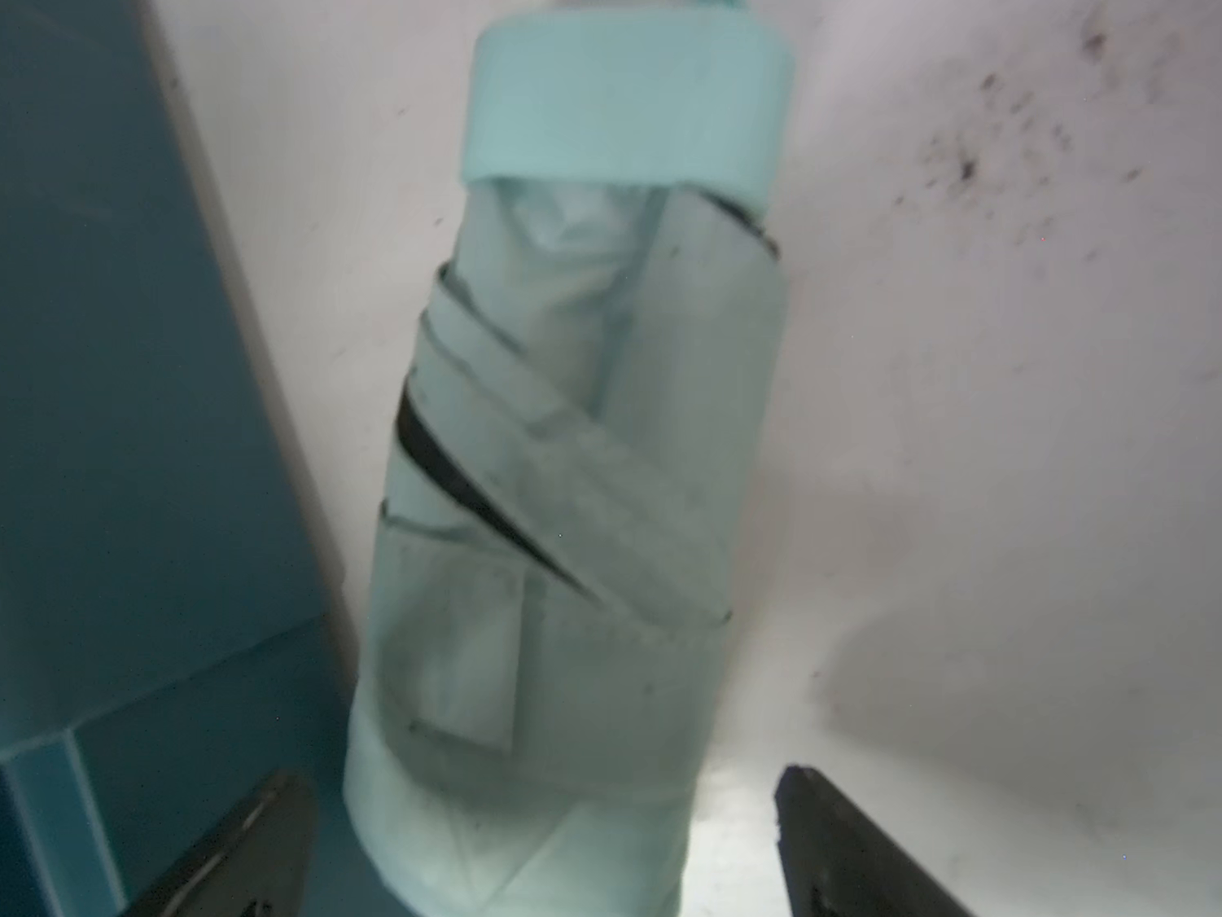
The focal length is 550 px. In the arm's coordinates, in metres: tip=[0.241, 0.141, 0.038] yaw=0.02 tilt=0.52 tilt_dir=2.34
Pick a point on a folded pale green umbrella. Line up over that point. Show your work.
Folded pale green umbrella: pixel (575, 509)
Going straight down, the gripper lands at: (536, 798)
Offset right in the picture ≈ 0.007 m
Offset up in the picture ≈ 0.048 m
Picture right, in the arm's axes = (cos(yaw), sin(yaw)) = (cos(0.02), sin(0.02)) = (1.000, 0.020)
Picture up, in the arm's axes = (-sin(yaw), cos(yaw)) = (-0.020, 1.000)
Move = offset right * picture right + offset up * picture up = 0.007 * (1.000, 0.020) + 0.048 * (-0.020, 1.000) = (0.006, 0.048) m
Target = tip + move = (0.241, 0.141) + (0.006, 0.048) = (0.247, 0.189) m
Length of the move = sqrt(0.006^2 + 0.048^2) = 0.048 m
Already lined up (within 0.02 m)? 0.048 >= 0.02, so no
